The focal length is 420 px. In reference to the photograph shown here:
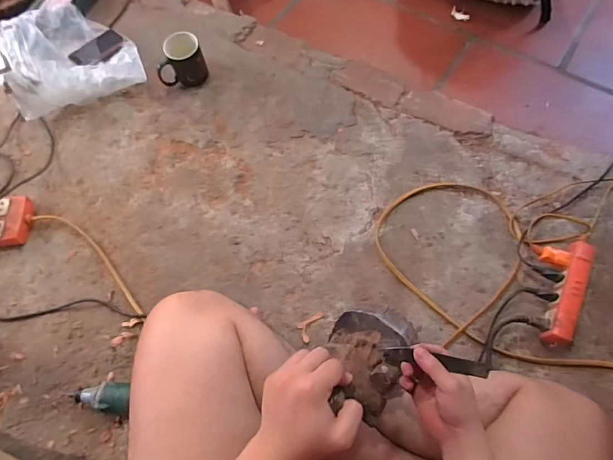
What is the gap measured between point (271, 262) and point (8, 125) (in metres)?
0.75

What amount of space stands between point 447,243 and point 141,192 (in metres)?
0.66

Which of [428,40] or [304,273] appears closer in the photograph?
[304,273]

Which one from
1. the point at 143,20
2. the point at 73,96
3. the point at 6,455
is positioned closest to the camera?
the point at 6,455

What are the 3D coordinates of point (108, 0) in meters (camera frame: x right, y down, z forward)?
(-0.524, -0.609, 1.119)

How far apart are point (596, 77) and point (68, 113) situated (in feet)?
4.50

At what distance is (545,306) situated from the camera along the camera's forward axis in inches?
29.83

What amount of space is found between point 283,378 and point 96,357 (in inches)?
19.95

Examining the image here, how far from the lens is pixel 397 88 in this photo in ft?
3.26

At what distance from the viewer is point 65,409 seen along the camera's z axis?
73.6 cm

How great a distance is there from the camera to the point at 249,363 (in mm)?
562

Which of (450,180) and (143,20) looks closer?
(450,180)

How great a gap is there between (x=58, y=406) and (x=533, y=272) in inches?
34.90

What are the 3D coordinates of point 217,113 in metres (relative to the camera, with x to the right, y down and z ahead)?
(-0.210, -0.274, 0.995)

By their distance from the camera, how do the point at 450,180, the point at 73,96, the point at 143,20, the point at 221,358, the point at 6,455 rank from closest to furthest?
the point at 221,358 → the point at 6,455 → the point at 450,180 → the point at 73,96 → the point at 143,20

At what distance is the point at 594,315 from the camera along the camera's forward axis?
75.4 cm

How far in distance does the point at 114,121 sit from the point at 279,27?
1.777ft

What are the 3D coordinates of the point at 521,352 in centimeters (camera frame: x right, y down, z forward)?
(37.7, 21.5, 73.9)

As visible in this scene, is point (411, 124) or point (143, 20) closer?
point (411, 124)

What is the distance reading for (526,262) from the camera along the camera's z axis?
789 mm

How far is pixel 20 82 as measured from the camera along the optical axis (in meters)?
0.93

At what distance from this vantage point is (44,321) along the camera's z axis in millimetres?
809

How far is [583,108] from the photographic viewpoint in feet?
3.34
